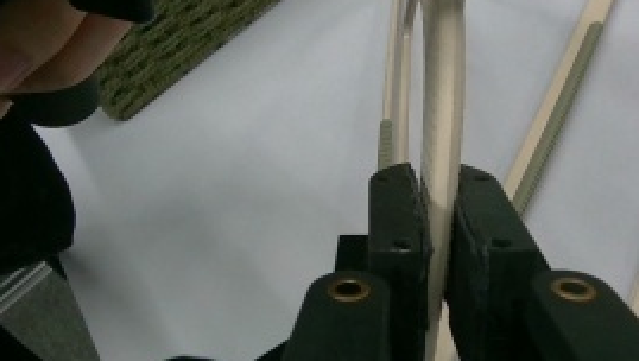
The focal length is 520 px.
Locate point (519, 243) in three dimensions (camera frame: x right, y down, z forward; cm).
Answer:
(3.0, 1.0, 7.6)

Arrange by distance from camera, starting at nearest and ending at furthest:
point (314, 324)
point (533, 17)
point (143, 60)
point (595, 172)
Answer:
point (314, 324) < point (595, 172) < point (533, 17) < point (143, 60)

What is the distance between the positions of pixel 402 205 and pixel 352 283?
23mm

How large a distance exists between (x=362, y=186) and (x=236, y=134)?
9.2cm

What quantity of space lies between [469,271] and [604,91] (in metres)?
0.17

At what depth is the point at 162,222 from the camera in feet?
0.91

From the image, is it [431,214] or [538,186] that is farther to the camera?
[538,186]

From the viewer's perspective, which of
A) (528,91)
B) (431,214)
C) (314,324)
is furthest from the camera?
(528,91)

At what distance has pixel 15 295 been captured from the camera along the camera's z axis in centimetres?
125.0

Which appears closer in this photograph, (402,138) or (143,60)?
(402,138)

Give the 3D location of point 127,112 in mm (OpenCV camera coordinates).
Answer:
(-120, -43, 344)

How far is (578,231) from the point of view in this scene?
0.599ft

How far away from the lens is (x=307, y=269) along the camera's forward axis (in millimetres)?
224

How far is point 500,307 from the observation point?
0.07 meters

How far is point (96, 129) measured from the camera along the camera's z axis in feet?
1.17

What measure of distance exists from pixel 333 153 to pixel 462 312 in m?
0.18

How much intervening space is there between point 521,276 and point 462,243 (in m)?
0.01

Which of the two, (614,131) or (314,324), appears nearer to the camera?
(314,324)

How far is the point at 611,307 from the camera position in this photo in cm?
6.3

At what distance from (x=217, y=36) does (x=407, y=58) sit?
0.458 feet

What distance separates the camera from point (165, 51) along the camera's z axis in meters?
0.34

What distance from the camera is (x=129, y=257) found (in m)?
0.27

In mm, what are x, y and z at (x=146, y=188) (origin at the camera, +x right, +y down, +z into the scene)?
(-94, 5, 300)
